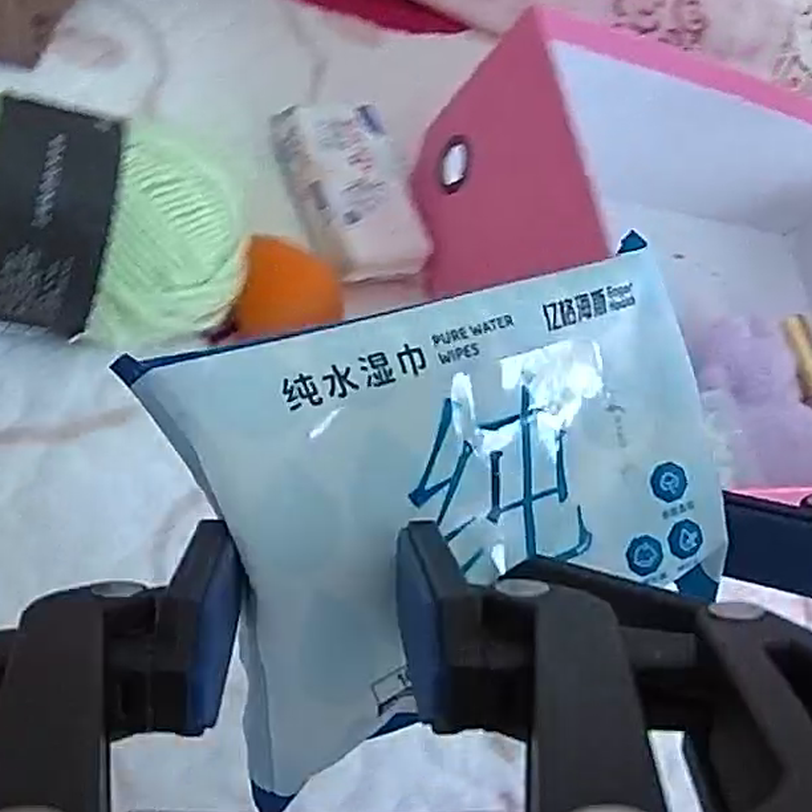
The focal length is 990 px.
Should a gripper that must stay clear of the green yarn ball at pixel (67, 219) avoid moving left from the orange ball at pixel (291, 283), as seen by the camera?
yes

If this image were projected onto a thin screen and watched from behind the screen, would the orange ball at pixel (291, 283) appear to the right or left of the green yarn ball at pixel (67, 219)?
left

